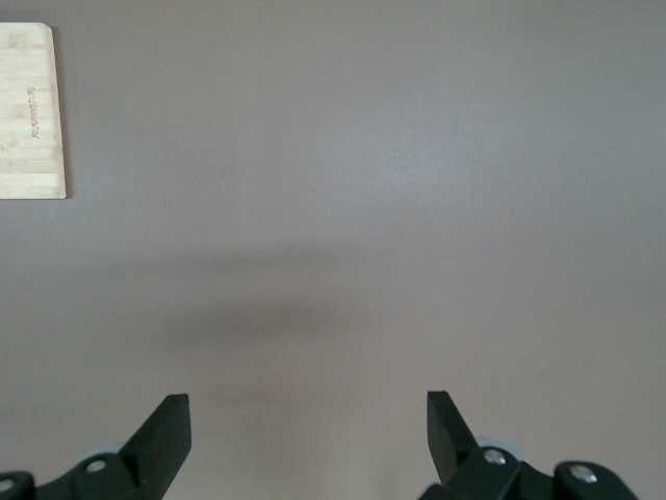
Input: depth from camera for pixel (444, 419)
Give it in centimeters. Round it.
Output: 13 centimeters
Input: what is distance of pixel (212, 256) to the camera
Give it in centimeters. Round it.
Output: 60 centimeters
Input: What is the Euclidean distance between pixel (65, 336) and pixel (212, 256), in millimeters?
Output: 269 millimeters
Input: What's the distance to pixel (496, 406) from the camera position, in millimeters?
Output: 623 millimeters
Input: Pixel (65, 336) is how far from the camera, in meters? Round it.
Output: 0.62 meters
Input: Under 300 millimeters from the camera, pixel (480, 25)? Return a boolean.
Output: false
